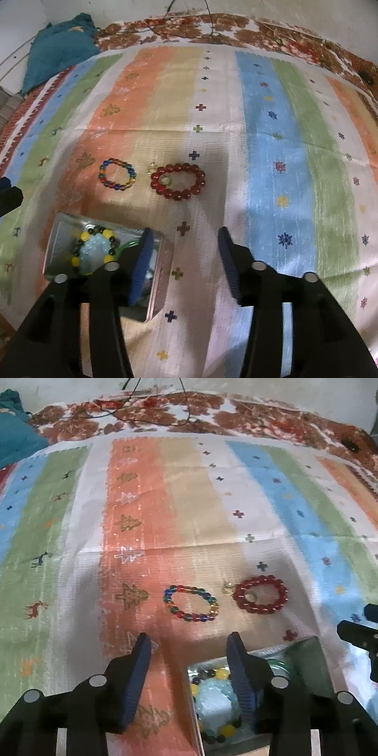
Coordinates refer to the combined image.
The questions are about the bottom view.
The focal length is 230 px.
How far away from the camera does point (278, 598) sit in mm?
301

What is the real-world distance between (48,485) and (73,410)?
0.483 meters

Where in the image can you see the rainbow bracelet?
(191, 603)

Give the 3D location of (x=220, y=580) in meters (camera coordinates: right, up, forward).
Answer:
(0.044, -0.018, 0.313)

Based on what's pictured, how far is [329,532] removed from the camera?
0.404 meters

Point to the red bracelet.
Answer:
(261,593)

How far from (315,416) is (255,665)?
1.228 meters

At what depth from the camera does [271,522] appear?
391 millimetres

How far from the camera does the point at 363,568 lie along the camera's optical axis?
0.362 m

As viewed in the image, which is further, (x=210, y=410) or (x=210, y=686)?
(x=210, y=410)

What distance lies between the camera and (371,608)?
178 millimetres

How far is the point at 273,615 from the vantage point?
28.5 centimetres

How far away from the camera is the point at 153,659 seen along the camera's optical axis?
0.766ft

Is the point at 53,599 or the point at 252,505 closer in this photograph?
the point at 53,599

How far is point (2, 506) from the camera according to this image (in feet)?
1.210

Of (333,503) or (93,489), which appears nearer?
(93,489)

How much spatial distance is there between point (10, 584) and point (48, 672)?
0.158 m

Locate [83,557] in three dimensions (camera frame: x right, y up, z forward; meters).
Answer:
(-0.152, 0.016, 0.306)

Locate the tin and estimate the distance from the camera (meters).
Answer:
(310, 654), 0.205 meters

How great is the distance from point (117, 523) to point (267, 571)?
24.5 cm
